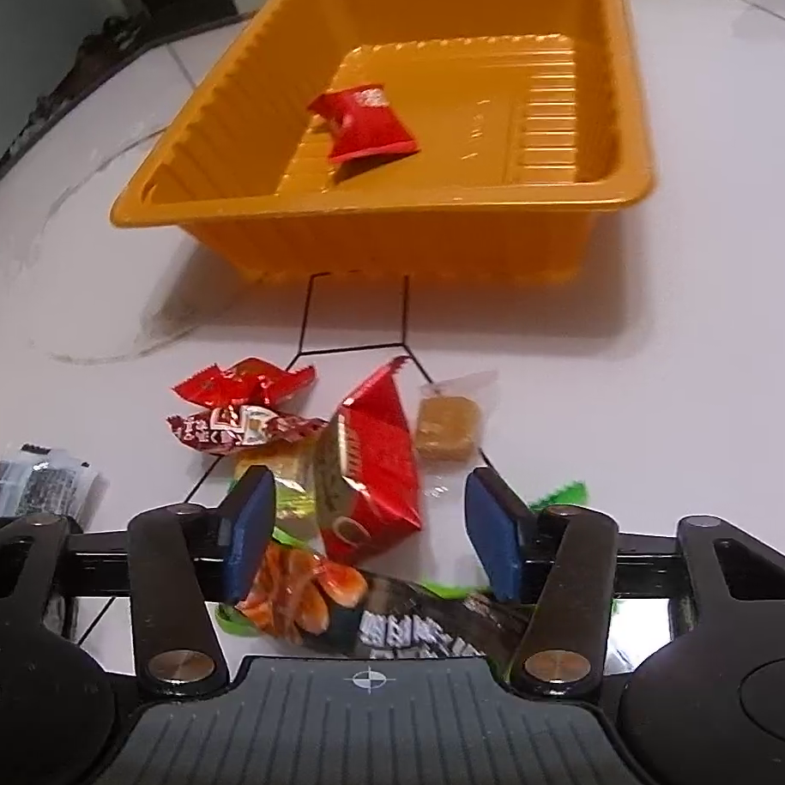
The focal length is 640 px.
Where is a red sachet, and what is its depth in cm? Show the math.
Pixel: (371, 464)
Endpoints: (358, 386), (373, 556)
Size in the image = sqrt((373 - 358)^2 + (556 - 386)^2) = 171 px
Real size: about 5.2 cm
Depth = focal length * real size / size in the image = 640 * 5.2 / 171 = 19.5 cm
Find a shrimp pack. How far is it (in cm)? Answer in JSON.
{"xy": [362, 610], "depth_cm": 15.9}
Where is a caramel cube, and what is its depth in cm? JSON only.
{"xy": [448, 425], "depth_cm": 21.4}
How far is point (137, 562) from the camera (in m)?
0.078
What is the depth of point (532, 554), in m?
0.094
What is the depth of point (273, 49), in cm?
35.4
